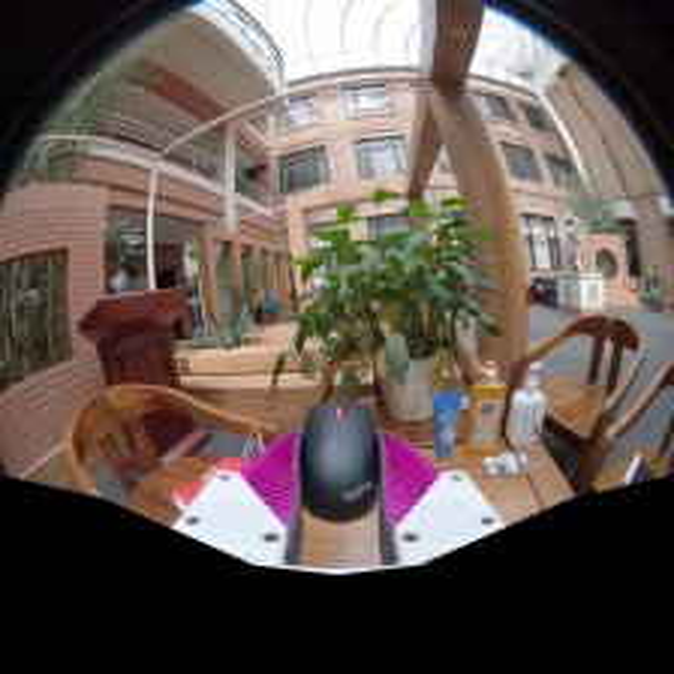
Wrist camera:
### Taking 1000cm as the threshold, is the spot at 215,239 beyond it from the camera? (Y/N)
N.

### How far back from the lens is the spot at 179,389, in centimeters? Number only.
150.7

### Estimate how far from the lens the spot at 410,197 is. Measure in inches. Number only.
165.0

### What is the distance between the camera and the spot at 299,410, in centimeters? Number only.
169.6

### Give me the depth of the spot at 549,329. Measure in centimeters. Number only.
313.4

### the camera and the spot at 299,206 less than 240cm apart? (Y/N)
N.

